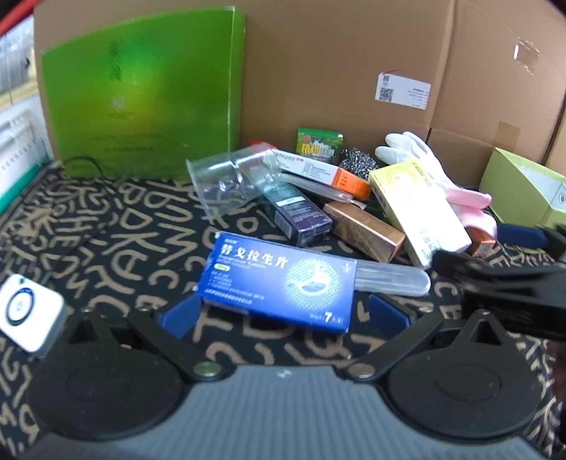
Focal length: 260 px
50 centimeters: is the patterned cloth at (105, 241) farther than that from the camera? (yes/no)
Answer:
no
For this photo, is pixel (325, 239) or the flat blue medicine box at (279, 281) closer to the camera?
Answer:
the flat blue medicine box at (279, 281)
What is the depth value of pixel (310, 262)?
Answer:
~19.1 centimeters
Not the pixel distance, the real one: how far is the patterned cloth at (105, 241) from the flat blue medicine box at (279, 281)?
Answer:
~18.0 centimeters
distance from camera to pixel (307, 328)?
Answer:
~17.8 centimeters
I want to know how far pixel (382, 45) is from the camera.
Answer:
~25.2 centimeters
